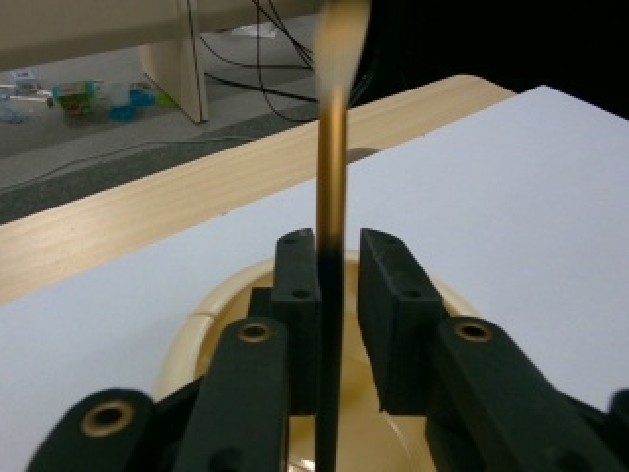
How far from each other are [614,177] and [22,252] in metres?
0.459

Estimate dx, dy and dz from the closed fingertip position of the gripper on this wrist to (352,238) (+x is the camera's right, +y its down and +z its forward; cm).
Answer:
(1.9, -0.6, 17.5)

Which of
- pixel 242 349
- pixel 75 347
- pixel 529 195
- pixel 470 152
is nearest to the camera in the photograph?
pixel 242 349

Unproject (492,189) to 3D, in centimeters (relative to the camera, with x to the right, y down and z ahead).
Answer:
(13.9, -3.6, 33.7)

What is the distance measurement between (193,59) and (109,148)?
1.453 ft

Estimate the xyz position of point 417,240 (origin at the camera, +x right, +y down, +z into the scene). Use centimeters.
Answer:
(6.9, 0.3, 29.0)

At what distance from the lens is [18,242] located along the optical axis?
0.293 meters

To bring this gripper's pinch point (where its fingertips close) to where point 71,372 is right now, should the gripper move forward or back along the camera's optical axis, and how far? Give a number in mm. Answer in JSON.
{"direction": "forward", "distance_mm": 93}

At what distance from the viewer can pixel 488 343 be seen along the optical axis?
0.222ft

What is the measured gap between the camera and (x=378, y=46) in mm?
1261

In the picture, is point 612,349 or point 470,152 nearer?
point 612,349

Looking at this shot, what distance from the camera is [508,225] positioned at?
1.010ft

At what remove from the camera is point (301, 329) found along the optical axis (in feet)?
0.240

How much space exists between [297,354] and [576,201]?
0.334 metres

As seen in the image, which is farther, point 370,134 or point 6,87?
point 6,87

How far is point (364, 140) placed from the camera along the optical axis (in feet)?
1.362

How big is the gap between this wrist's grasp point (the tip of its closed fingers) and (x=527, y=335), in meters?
0.178

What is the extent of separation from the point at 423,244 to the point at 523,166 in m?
0.143

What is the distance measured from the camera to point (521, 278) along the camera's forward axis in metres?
0.272

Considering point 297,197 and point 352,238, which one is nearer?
point 352,238

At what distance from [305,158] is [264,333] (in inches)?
12.90

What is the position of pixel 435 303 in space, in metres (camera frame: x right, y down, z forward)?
(0.021, 0.012, 0.075)

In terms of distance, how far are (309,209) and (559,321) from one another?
17.0 centimetres

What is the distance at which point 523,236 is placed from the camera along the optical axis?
0.300 meters

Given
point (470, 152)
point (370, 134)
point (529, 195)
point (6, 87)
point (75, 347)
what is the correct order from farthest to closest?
1. point (6, 87)
2. point (370, 134)
3. point (470, 152)
4. point (529, 195)
5. point (75, 347)

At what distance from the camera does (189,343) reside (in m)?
0.114

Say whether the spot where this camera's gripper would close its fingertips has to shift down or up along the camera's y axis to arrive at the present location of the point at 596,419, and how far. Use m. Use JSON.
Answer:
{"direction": "down", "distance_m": 0.018}
